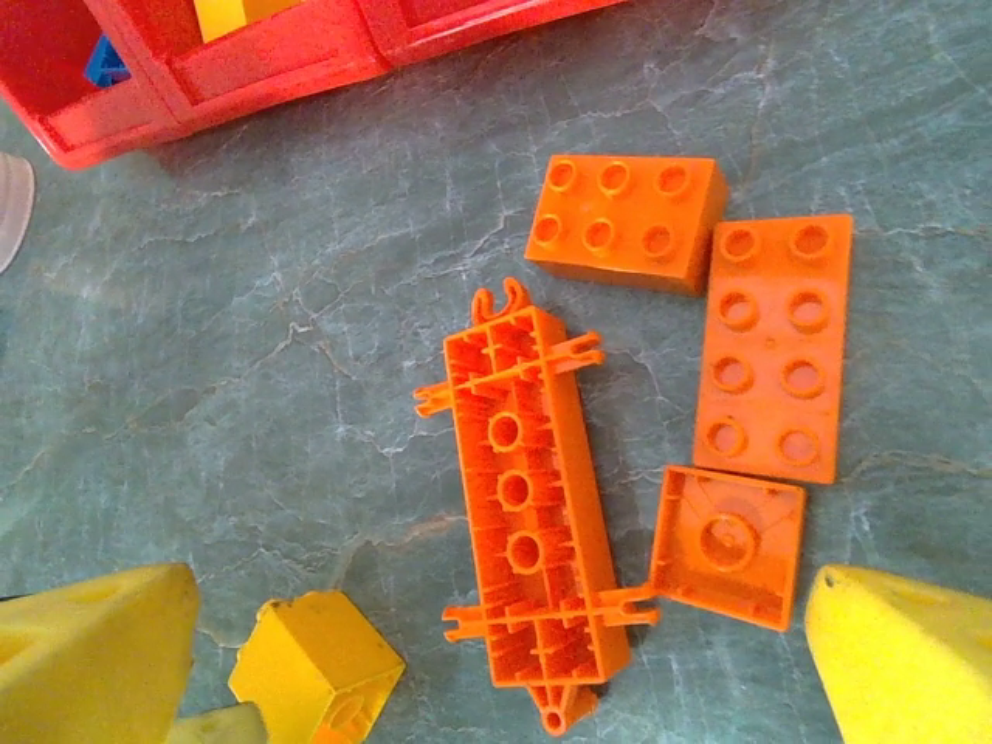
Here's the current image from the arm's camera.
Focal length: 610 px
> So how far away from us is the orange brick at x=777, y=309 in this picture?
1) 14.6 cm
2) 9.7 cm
1)
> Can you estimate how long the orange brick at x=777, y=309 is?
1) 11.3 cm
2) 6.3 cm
2)
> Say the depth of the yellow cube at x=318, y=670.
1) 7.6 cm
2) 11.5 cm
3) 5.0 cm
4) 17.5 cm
4)
